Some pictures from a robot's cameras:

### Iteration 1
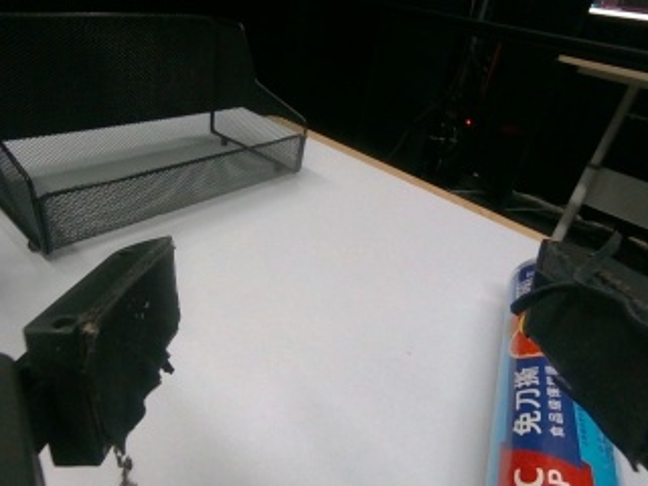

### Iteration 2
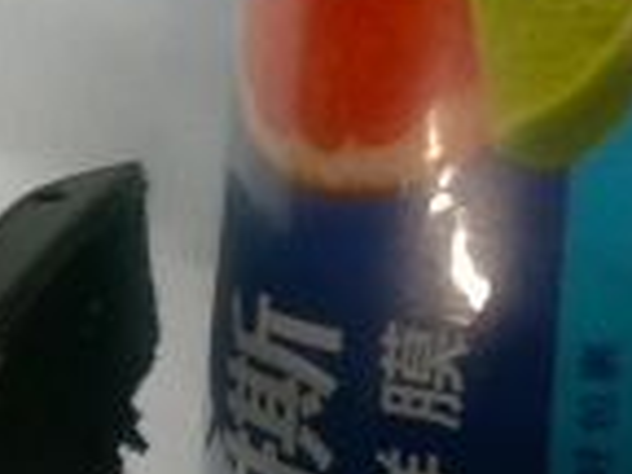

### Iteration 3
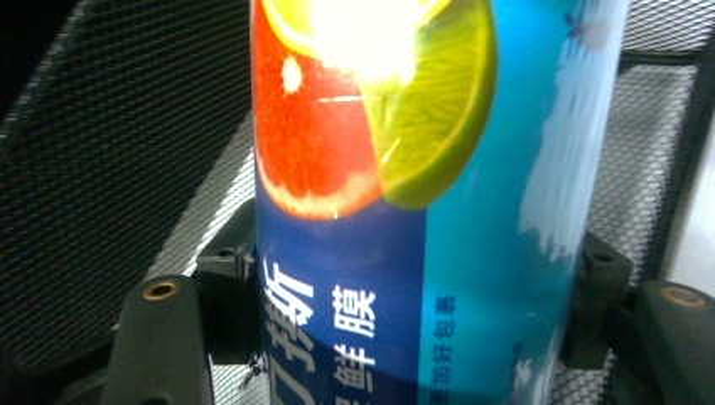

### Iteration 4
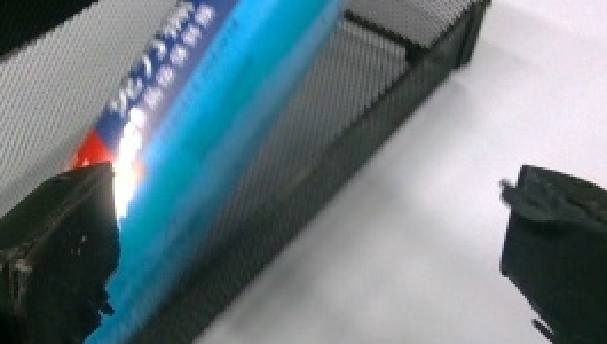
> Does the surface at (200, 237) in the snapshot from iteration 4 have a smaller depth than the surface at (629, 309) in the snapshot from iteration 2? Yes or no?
No
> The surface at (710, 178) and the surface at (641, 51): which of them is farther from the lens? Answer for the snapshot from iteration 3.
surface at (641, 51)
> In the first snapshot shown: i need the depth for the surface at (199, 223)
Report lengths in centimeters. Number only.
43.0
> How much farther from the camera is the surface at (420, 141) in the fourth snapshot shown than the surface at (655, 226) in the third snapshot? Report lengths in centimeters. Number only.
12.6
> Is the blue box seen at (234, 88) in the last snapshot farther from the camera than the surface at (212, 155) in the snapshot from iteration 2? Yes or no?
Yes
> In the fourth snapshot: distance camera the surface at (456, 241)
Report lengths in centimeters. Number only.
24.4
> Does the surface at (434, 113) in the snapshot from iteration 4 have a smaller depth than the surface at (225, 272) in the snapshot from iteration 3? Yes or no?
No
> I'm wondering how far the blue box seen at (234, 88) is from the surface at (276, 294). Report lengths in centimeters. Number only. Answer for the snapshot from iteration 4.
10.6
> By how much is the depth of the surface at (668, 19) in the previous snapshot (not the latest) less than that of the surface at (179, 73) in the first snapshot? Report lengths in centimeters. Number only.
34.4
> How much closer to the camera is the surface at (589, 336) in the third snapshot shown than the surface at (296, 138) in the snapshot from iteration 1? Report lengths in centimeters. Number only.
43.5
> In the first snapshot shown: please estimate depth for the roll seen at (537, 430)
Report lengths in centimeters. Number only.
21.9
